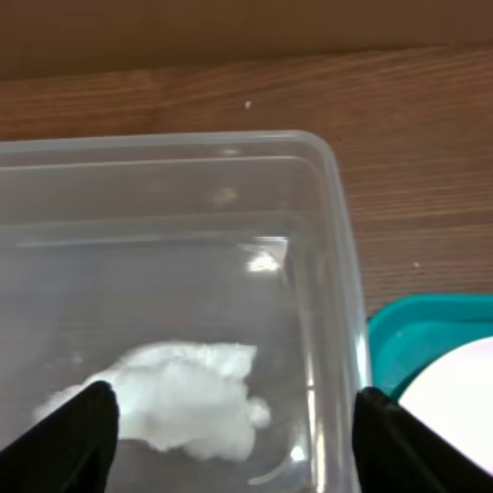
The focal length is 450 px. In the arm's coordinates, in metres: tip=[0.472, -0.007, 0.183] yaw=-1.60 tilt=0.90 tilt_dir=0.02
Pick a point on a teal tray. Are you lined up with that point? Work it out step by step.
Teal tray: at (425, 323)
Going straight down, the gripper lands at: (253, 439)
Gap right in the picture ≈ 0.108 m
Gap up in the picture ≈ 0.067 m
Picture right, in the arm's axes = (cos(yaw), sin(yaw)) = (cos(-1.60), sin(-1.60)) = (-0.029, -1.000)
Picture up, in the arm's axes = (-sin(yaw), cos(yaw)) = (1.000, -0.029)
Move = gap right × picture right + gap up × picture up = 0.108 × (-0.029, -1.000) + 0.067 × (1.000, -0.029) = (0.064, -0.110) m
New position = tip + move = (0.472, -0.007) + (0.064, -0.110) = (0.536, -0.117) m
Distance to move = √(0.064² + (-0.110)²) = 0.127 m
Lined up (within 0.02 m)? 0.127 ≥ 0.02, so no
